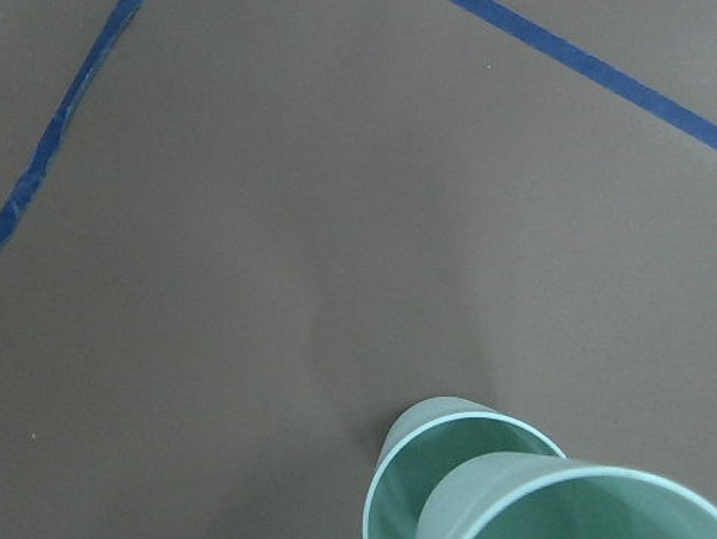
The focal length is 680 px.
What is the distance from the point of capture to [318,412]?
0.306 m

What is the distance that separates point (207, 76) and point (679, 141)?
0.215 meters

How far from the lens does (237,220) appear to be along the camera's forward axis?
305 mm

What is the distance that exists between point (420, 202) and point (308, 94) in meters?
0.070

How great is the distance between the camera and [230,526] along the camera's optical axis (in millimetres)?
307

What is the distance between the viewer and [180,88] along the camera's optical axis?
30.3 centimetres

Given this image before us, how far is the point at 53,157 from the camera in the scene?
30.4 cm

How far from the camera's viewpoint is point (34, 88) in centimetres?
30.3

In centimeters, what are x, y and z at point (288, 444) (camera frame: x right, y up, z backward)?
(-3.1, -7.8, -30.6)

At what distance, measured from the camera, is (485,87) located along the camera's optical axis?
304mm

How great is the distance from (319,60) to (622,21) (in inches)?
5.45

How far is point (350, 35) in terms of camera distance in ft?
0.994

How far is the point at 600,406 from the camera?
0.306 metres

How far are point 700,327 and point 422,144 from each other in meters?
0.152

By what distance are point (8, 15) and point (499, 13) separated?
0.218 metres

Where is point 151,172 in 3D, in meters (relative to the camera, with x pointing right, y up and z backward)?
(-0.092, 0.043, -0.304)

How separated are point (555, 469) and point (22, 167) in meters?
0.253

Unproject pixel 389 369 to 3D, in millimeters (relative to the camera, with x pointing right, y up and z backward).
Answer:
(14, -45, -306)
